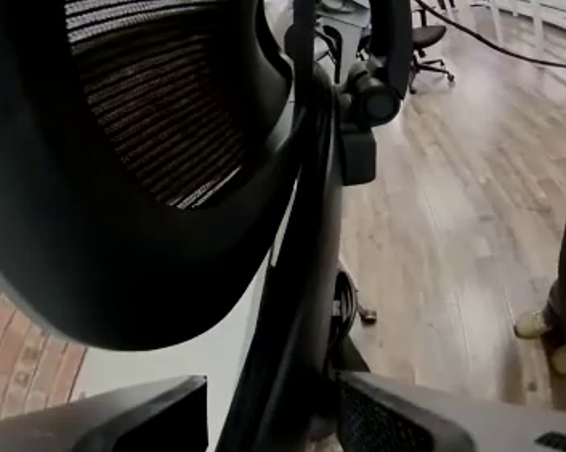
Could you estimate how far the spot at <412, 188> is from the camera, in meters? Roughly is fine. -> 1.4
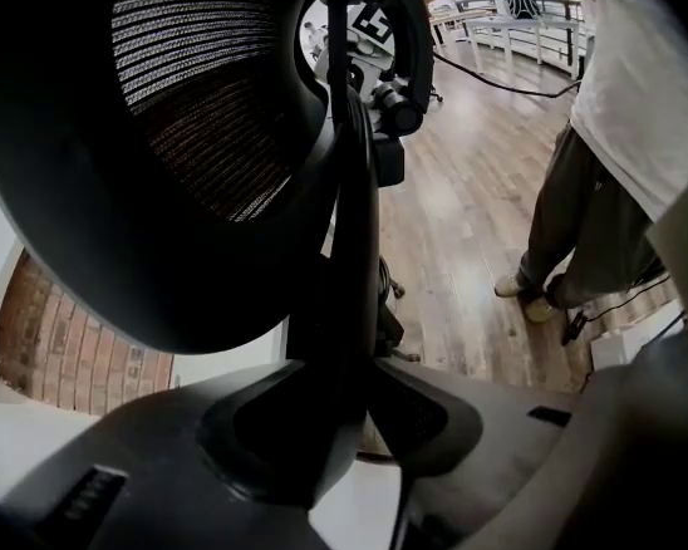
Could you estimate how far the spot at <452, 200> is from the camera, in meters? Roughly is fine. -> 1.1
